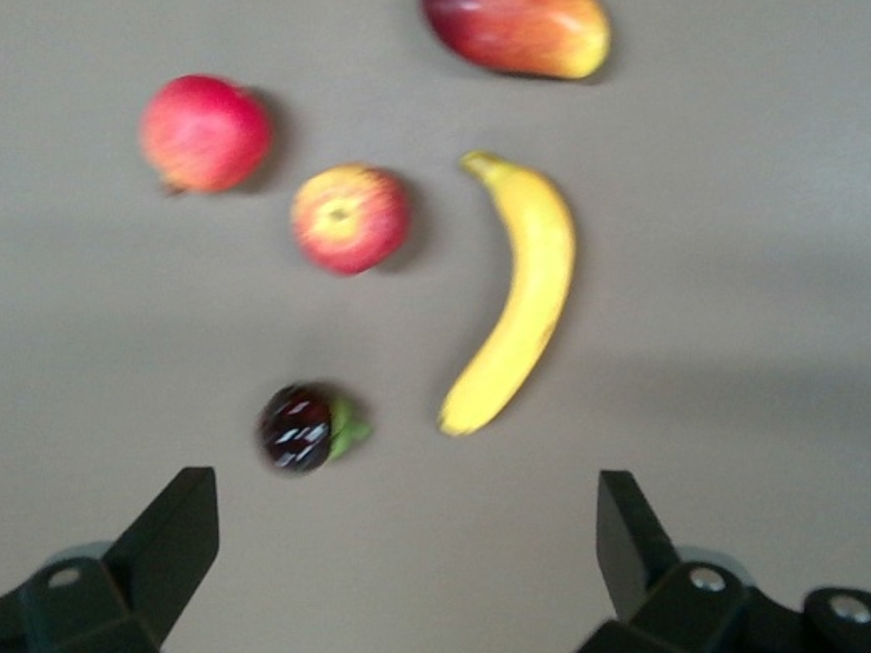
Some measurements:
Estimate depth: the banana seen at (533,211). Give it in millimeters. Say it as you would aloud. Four hundred ten millimetres
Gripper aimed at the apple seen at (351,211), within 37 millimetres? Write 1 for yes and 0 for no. 0
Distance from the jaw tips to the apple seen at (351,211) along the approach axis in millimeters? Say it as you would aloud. Two hundred forty-six millimetres
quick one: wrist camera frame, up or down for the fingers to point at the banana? Up
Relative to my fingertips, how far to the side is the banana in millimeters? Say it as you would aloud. Sixty-four millimetres right
